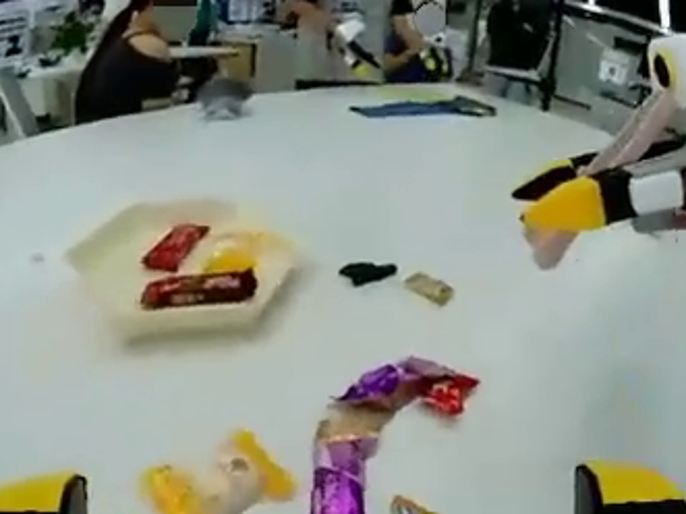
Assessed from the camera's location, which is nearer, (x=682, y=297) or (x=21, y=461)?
(x=21, y=461)

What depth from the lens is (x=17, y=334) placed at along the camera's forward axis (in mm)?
280

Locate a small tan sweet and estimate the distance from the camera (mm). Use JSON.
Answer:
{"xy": [432, 287], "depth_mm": 400}

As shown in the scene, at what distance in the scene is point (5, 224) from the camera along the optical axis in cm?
43.0

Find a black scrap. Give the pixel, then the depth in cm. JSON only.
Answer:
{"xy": [367, 274], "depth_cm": 40.2}

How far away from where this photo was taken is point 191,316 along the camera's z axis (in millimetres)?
306

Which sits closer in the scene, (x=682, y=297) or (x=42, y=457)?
(x=42, y=457)

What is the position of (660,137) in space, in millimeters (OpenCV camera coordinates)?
(201, -77, 218)

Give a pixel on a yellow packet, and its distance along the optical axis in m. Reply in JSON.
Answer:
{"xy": [220, 486], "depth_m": 0.192}

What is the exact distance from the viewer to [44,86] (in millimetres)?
2352

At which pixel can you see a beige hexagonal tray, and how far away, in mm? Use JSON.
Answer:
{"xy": [108, 251], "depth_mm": 376}

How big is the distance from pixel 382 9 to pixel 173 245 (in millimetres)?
1334

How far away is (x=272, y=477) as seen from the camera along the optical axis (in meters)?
0.212

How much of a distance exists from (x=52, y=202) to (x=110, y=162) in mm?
161

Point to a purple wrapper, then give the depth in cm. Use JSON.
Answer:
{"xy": [336, 498], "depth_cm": 19.6}

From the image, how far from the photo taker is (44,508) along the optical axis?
0.219 ft

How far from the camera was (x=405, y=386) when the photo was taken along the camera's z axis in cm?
27.3

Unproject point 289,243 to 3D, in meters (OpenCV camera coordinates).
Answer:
(-0.050, -0.013, 0.405)

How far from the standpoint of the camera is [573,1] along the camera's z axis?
4.368 m

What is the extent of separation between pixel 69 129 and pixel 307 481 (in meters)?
0.936

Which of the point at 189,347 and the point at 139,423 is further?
the point at 189,347

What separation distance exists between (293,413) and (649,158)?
0.906ft
